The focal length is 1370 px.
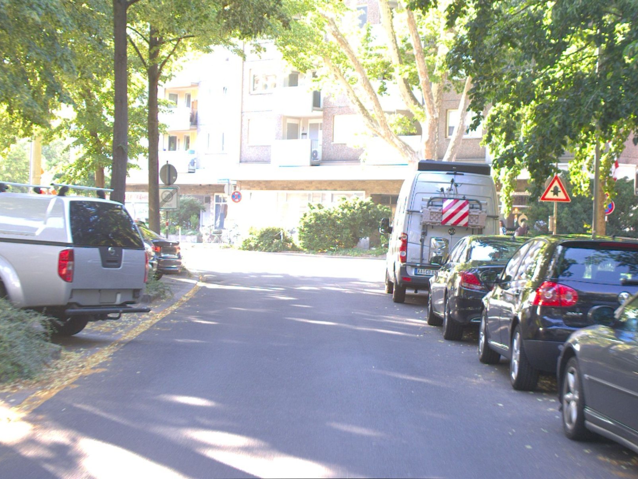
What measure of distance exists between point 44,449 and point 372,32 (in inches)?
2114

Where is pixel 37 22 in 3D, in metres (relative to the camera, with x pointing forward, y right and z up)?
(21.24, -4.38, 3.35)

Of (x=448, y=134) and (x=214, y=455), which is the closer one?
(x=214, y=455)

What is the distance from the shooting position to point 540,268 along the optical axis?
12.2 m

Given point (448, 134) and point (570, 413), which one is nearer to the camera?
point (570, 413)

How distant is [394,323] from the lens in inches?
824

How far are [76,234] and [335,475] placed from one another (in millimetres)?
8338

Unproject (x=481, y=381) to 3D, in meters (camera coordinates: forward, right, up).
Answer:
(13.29, 1.58, -1.37)

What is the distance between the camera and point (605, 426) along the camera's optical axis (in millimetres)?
9048

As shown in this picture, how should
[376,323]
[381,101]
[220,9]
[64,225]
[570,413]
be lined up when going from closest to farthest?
[570,413] → [64,225] → [376,323] → [220,9] → [381,101]

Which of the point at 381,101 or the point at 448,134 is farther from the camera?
the point at 381,101

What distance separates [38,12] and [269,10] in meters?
5.97

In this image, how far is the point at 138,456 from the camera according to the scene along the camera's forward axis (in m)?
8.78

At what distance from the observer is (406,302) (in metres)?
26.9

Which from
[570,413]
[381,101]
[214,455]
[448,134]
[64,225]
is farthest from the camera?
[381,101]

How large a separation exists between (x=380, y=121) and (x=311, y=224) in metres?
6.35

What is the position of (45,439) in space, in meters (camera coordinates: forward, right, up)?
(9.37, -1.87, -1.36)

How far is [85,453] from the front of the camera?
28.9 feet

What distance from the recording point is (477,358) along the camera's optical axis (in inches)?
622

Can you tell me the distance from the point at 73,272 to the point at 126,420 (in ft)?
18.2

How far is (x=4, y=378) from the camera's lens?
1207 cm

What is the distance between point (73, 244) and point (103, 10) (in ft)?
59.5

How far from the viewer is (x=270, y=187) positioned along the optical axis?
74645mm
